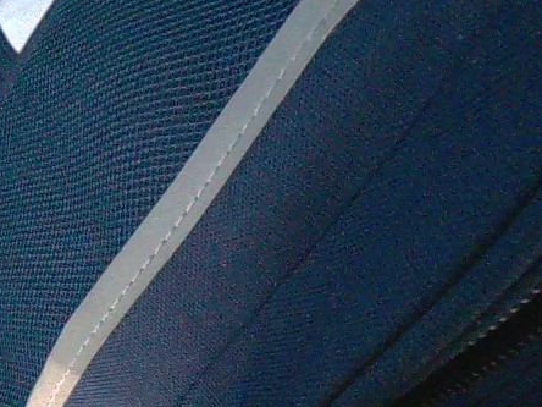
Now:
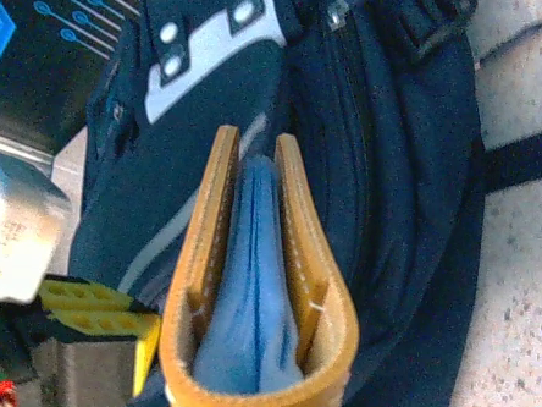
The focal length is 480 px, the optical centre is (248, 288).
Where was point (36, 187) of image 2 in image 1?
moved
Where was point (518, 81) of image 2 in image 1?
out of view
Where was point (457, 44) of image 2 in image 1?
out of view
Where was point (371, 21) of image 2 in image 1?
out of view
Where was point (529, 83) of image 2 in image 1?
out of view
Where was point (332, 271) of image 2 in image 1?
moved
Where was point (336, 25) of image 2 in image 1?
out of view
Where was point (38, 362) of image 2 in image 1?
out of view
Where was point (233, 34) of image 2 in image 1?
out of view
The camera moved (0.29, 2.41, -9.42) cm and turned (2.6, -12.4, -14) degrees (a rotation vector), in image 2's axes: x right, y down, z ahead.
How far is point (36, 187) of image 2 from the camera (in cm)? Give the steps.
In image 1: it moved, so can't triangulate
Depth: about 15.4 cm
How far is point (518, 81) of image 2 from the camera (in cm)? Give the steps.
In image 1: out of view, so can't triangulate
Depth: about 24.0 cm
